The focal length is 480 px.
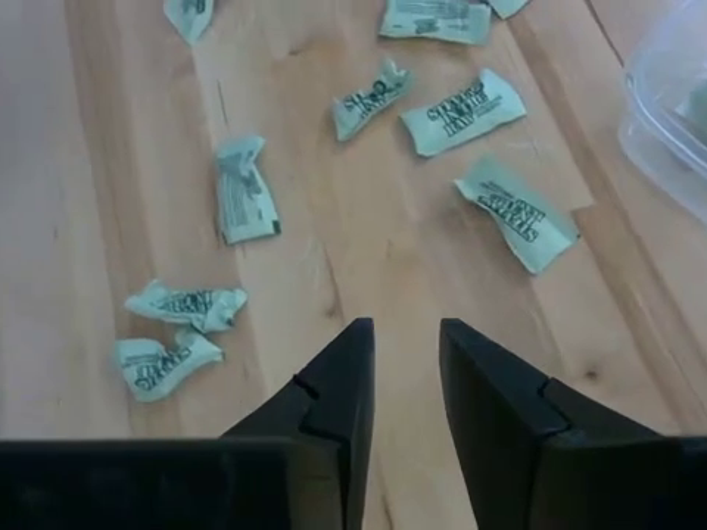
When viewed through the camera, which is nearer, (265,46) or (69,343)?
(69,343)

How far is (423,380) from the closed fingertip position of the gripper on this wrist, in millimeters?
114

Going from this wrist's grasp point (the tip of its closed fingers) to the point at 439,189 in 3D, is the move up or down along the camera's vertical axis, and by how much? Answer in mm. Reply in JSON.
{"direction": "up", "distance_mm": 56}

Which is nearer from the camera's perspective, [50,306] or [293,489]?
[293,489]

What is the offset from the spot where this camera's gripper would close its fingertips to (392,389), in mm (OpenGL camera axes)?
(3, -38, -109)

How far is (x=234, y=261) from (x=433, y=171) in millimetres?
112

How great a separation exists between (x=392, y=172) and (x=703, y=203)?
14.7 cm

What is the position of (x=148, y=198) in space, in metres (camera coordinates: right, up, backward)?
(-0.113, 0.037, -0.269)

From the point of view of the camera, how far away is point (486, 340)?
0.306ft

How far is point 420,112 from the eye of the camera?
0.249 meters

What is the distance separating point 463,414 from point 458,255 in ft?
0.485

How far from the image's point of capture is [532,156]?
0.778 feet

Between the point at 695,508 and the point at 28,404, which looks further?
the point at 28,404

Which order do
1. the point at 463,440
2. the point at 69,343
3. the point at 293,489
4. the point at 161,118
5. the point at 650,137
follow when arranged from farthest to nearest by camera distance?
1. the point at 161,118
2. the point at 69,343
3. the point at 650,137
4. the point at 463,440
5. the point at 293,489

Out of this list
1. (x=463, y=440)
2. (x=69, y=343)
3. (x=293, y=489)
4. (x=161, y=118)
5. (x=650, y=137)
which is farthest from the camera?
(x=161, y=118)

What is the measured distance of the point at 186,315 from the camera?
236mm

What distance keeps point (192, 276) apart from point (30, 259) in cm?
9.9

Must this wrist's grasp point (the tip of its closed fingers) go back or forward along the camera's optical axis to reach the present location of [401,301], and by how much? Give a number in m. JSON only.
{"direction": "forward", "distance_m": 0.120}

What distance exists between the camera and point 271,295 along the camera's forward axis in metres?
0.240

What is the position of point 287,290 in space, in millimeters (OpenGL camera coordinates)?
(-32, -13, -240)

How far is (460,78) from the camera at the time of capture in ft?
0.839

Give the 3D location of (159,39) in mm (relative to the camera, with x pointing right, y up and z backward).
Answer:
(-120, 140, -300)

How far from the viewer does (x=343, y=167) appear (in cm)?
25.3

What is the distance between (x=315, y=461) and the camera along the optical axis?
41 millimetres

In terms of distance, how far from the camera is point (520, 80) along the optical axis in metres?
0.250

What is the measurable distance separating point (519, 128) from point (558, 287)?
3.33 inches

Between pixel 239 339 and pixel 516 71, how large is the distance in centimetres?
20.0
